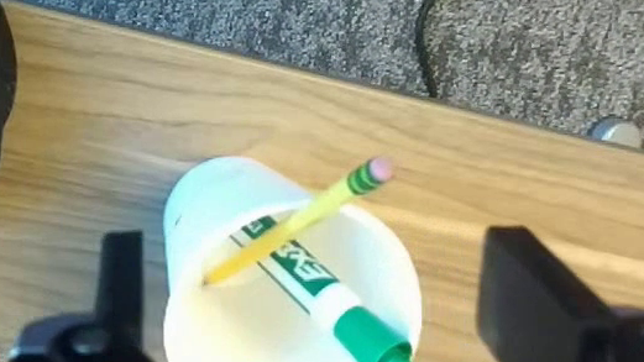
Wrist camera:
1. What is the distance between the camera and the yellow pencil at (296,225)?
The estimated depth of the yellow pencil at (296,225) from the camera is 294 millimeters.
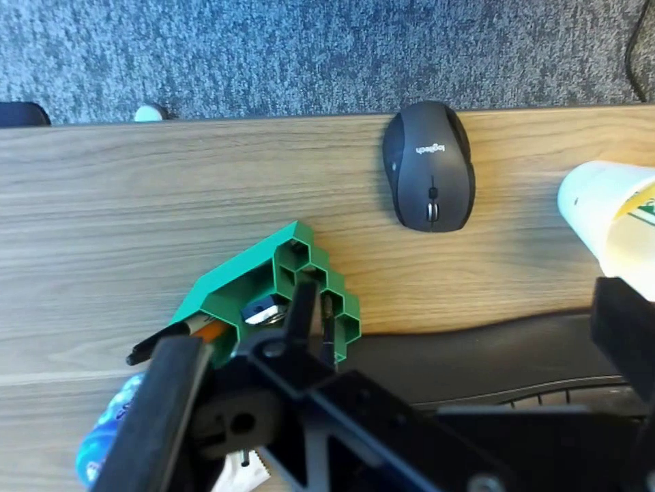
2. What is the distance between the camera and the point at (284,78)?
The estimated depth of the point at (284,78) from the camera is 1097 millimeters.
